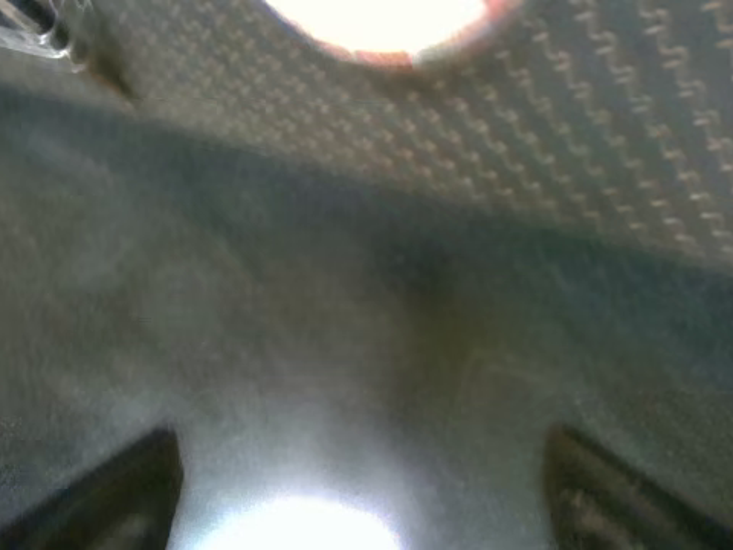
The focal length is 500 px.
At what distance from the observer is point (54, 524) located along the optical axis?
2.49 inches

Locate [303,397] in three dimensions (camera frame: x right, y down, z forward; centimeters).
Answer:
(-3.8, 7.4, 30.0)

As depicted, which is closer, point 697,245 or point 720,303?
point 697,245

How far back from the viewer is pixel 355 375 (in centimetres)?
30.2

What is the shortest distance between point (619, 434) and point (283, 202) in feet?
0.83

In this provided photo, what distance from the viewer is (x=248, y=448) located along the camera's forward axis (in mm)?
293

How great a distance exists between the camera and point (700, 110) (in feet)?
0.64

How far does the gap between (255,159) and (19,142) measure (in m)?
0.21

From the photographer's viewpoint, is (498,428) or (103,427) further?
(103,427)

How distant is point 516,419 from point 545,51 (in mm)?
192

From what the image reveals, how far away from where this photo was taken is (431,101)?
23.9 centimetres

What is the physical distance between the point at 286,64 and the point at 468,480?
0.24 meters

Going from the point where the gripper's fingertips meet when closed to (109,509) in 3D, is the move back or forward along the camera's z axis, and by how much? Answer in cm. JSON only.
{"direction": "back", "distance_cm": 2.9}

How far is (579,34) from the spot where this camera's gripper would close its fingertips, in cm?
16.6

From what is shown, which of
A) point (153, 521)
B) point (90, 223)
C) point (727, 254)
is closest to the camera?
point (153, 521)

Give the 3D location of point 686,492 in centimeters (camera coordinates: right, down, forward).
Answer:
(17.0, 11.5, 26.4)

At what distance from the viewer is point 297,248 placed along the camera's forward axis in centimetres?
33.5

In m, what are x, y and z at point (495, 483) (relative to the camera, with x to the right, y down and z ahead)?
(0.071, 0.115, 0.274)

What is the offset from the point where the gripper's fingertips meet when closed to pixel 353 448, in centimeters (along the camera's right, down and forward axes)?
(-0.7, 6.9, 18.9)

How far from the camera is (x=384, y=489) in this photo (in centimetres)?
27.8

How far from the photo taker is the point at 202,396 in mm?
307

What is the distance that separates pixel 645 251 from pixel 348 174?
17.9cm

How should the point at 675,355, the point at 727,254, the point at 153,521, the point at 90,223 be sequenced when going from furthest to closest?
the point at 90,223 → the point at 675,355 → the point at 727,254 → the point at 153,521

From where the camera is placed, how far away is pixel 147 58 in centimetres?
28.0

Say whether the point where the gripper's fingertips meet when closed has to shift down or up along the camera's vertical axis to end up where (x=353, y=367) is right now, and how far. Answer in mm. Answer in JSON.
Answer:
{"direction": "down", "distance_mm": 25}

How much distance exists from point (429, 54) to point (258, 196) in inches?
6.92

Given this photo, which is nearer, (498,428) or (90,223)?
(498,428)
